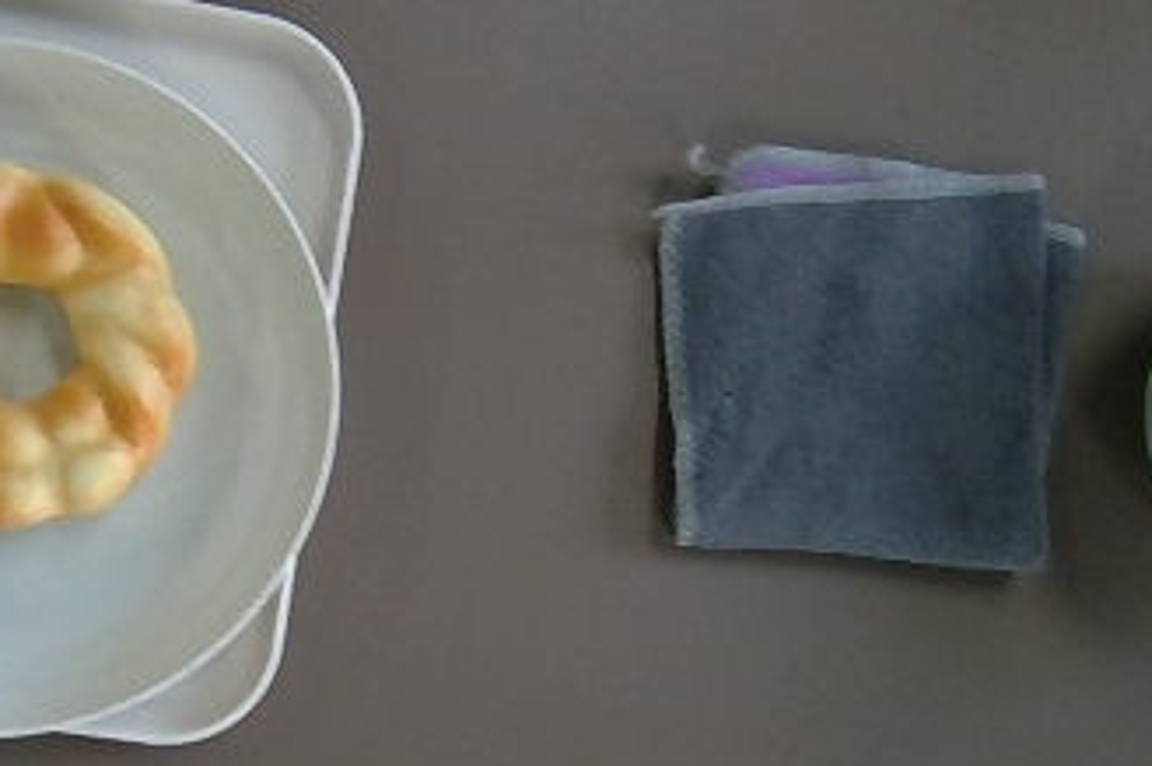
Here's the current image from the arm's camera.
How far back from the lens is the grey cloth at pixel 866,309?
Depth: 511mm.
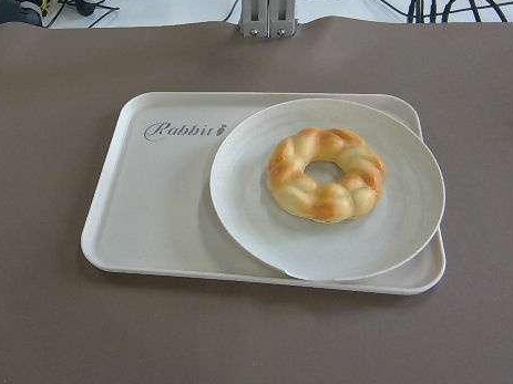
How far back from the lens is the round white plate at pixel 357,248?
Depth: 428mm.
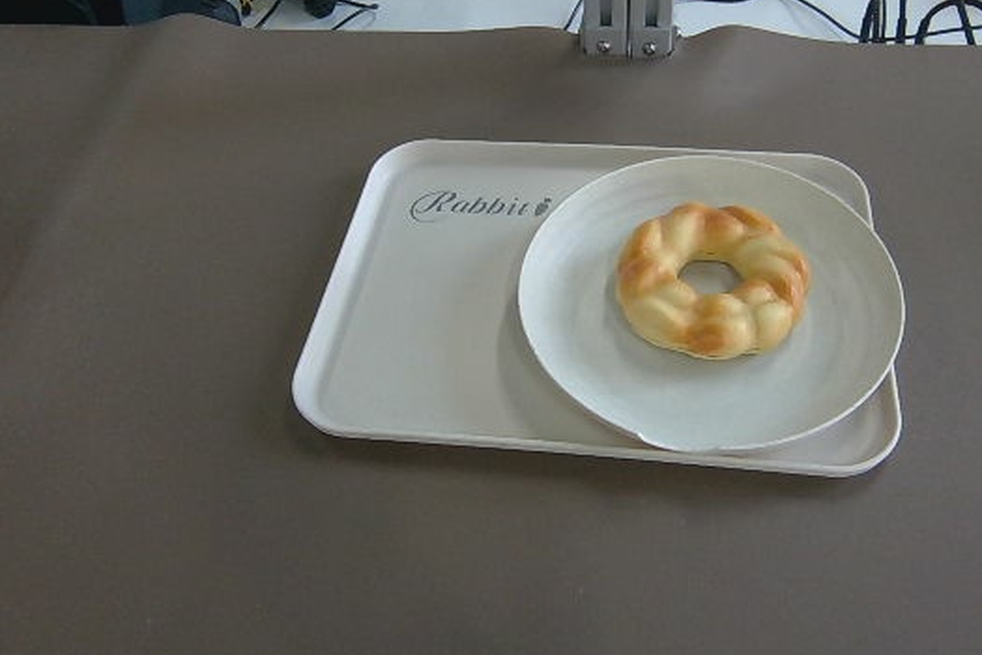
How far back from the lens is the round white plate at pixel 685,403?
Depth: 437mm.
